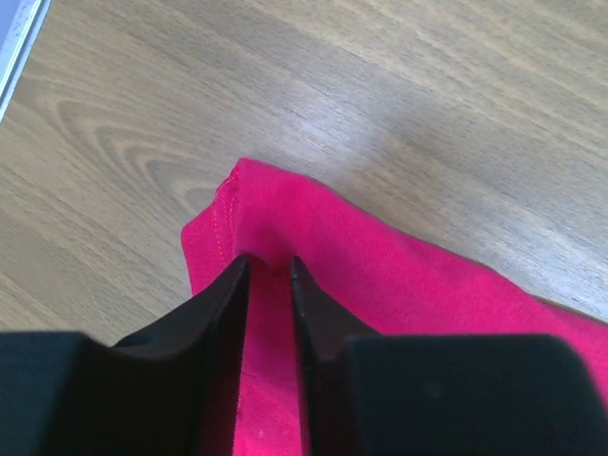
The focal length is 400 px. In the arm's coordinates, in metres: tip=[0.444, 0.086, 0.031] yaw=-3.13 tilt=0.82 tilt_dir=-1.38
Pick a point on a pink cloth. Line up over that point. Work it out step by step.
Pink cloth: at (400, 283)
Spot straight below the gripper: (271, 262)
Gap right in the image ~ 0.049 m
Gap up in the image ~ -0.007 m
Image right, in the arm's axes = (cos(yaw), sin(yaw)) = (cos(-3.13), sin(-3.13)) = (-1.000, -0.012)
Image up, in the arm's axes = (-sin(yaw), cos(yaw)) = (0.012, -1.000)
Move = gap right * image right + gap up * image up = 0.049 * (-1.000, -0.012) + (-0.007) * (0.012, -1.000) = (-0.049, 0.006) m
New position = tip + move = (0.444, 0.086) + (-0.049, 0.006) = (0.395, 0.092) m
Distance to move = sqrt((-0.049)**2 + 0.006**2) = 0.049 m
Already lined up (within 0.02 m)? 0.049 >= 0.02, so no
